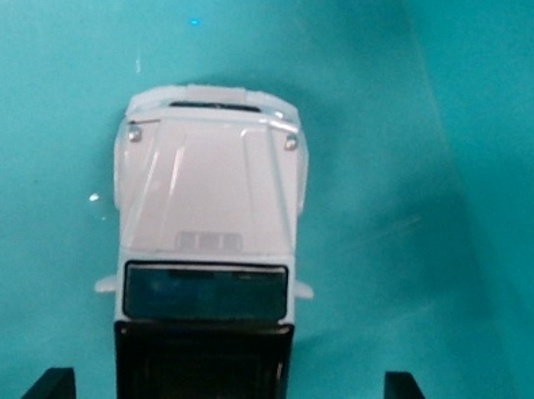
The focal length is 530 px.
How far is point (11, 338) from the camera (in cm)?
18.3
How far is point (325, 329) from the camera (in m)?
0.20
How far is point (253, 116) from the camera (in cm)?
13.1
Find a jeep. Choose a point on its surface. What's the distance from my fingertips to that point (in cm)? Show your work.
Where the fingertips would meet: at (234, 383), depth ≈ 16.4 cm
Jeep: at (212, 205), depth ≈ 13.2 cm
Forward = object depth - fingertip depth = 13.2 - 16.4 = -3.2 cm
Right of the fingertips ≈ -0.3 cm
Down from the fingertips ≈ -5.6 cm
Distance = √(forward² + right² + down²) = √((-3.2)² + (-0.3)² + (-5.6)²) = 6.5 cm
